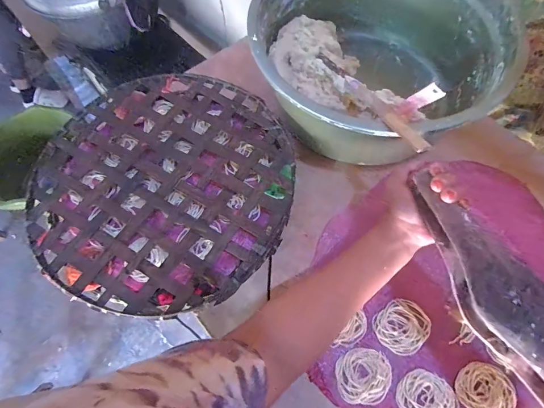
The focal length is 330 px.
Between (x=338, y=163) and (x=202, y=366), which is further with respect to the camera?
(x=338, y=163)

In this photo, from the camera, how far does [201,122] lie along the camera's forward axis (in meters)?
0.572

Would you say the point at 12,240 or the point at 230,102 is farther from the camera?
the point at 12,240

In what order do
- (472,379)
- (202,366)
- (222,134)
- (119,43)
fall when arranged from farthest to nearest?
(119,43) → (222,134) → (472,379) → (202,366)

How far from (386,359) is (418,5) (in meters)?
0.636

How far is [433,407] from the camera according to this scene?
438 mm

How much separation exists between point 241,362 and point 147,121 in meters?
0.444

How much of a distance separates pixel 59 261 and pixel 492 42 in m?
0.757

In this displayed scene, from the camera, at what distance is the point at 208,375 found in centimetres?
26.8

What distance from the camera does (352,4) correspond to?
65.8 cm

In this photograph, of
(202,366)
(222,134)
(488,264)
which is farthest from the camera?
(222,134)

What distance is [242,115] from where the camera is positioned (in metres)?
0.564

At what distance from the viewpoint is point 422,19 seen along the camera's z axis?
0.642 metres

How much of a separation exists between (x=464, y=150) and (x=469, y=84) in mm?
118

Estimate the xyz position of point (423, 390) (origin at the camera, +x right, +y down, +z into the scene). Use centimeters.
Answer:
(20.6, 25.2, 44.5)

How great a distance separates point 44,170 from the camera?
53.7 cm

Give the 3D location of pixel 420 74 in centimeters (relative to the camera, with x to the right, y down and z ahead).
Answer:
(30.9, -26.9, 68.5)

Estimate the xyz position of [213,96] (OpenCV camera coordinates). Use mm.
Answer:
(-103, -190, 582)

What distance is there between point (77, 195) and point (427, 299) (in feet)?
1.902

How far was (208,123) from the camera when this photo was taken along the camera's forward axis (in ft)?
1.872

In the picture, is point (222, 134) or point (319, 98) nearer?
point (319, 98)

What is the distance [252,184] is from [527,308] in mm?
369

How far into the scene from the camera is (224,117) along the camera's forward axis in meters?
0.571
